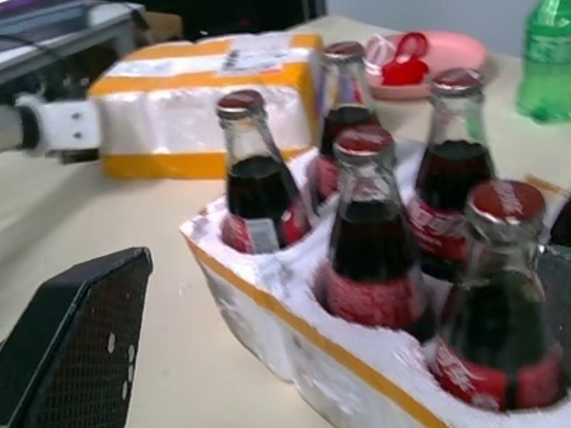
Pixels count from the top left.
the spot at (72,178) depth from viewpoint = 65.3 cm
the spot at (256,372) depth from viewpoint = 37.6 cm
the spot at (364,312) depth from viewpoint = 27.4 cm
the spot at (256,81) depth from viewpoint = 55.4 cm
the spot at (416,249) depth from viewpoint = 28.1 cm
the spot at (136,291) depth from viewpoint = 9.0 cm
